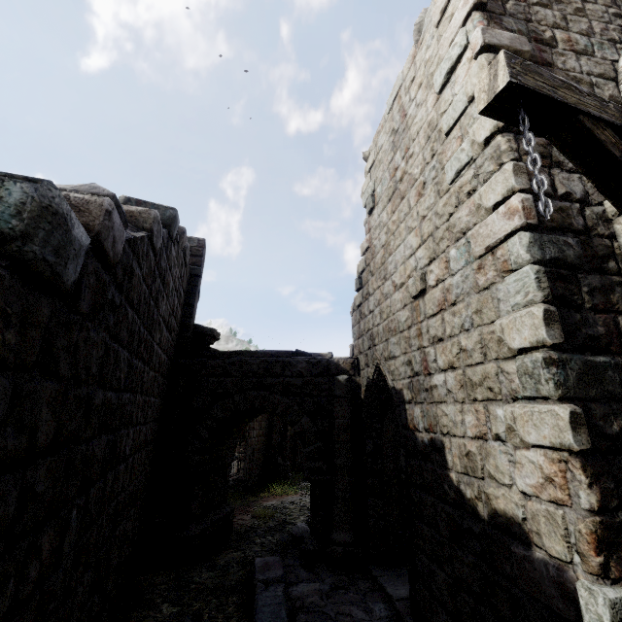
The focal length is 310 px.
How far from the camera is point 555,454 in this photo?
2.61 m

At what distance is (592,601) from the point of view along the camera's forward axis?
2197mm

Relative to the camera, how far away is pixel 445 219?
448cm

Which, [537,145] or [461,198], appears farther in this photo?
[461,198]

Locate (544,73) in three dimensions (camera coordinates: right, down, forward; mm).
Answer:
(1197, -1217, 1593)

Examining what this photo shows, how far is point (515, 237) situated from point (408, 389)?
299 cm

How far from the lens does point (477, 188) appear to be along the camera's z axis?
12.5 ft

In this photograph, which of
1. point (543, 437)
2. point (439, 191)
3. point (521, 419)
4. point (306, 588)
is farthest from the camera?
point (306, 588)

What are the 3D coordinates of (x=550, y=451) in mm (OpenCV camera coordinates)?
(2045, 1199, 2654)

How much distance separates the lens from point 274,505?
13.1 metres

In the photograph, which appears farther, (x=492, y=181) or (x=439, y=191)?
(x=439, y=191)

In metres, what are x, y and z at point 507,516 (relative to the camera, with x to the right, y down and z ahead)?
(1.93, 2.02, 3.05)

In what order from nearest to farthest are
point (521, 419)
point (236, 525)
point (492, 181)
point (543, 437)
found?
point (543, 437) < point (521, 419) < point (492, 181) < point (236, 525)

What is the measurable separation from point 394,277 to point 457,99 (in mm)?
2946

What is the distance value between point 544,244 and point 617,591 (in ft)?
9.06

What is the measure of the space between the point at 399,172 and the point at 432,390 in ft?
14.0

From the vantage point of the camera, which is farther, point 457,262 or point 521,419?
point 457,262

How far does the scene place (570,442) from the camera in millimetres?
2453

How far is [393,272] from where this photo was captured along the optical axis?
6215 mm

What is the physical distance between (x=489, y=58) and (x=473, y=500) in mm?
5232

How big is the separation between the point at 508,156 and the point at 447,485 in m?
4.01

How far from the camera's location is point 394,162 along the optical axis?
6547 mm

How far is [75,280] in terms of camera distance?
201 cm
